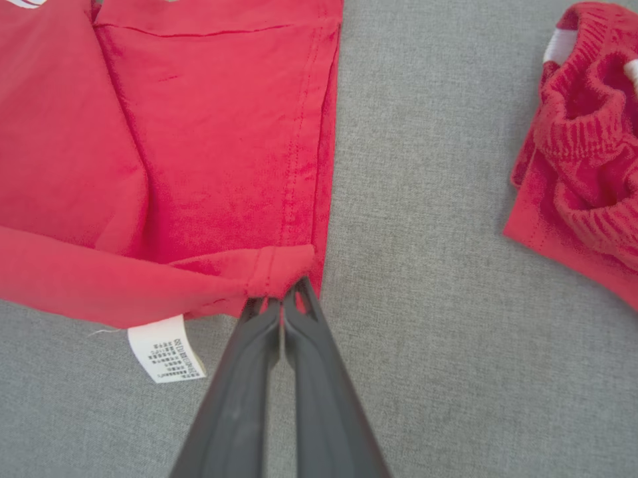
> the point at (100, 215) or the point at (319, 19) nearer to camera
point at (100, 215)
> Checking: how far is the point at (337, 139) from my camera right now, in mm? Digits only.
193
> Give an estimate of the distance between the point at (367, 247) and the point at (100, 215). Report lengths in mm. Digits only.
156
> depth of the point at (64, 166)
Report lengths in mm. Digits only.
195
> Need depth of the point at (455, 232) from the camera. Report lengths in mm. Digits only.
172
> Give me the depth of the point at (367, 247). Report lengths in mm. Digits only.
174
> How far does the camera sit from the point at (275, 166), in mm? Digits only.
187
